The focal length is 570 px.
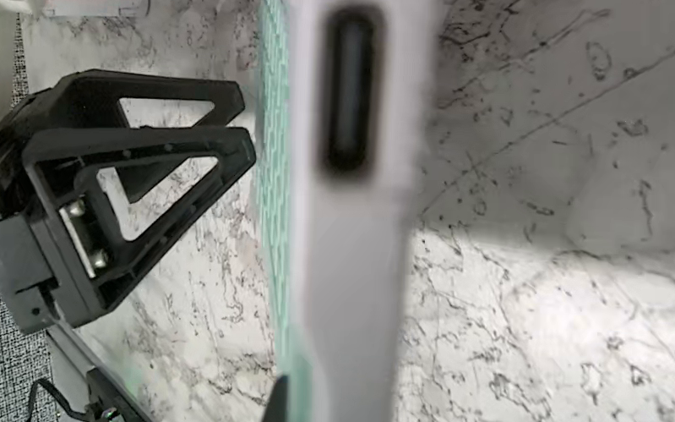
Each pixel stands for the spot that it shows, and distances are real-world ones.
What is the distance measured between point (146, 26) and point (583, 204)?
1.016 ft

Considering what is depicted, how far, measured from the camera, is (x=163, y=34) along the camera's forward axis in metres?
0.356

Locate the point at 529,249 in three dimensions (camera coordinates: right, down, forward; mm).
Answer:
(61, 9, 188)

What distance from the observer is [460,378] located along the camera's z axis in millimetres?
224

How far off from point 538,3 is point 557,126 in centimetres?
3.5

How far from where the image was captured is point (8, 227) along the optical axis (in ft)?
0.654

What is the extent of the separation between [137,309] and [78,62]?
21.1cm

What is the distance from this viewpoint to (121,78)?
0.268 metres

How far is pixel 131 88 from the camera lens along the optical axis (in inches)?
10.60

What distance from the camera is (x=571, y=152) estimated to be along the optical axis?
0.168 metres

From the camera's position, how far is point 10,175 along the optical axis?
206mm

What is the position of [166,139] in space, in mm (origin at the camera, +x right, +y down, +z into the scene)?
(-68, -27, 219)

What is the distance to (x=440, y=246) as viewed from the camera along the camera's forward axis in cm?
21.7

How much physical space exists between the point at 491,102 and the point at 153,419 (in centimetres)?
42.1

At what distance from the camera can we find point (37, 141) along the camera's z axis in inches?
7.64

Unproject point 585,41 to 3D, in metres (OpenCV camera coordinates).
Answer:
(0.070, -0.045, 0.157)
